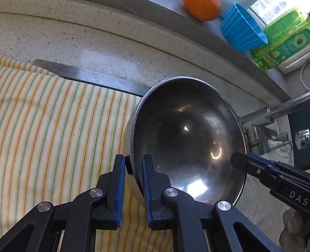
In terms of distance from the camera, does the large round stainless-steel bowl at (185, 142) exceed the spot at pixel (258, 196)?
No.

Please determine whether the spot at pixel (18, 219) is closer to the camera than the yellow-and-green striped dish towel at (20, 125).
Yes.

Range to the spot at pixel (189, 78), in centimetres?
It's about 17.0 centimetres away.

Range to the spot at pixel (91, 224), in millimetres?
Close to 62 millimetres.

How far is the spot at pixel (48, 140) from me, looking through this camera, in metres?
About 0.153 metres from the camera.

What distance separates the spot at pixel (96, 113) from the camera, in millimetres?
It's roughly 189 millimetres from the lens.

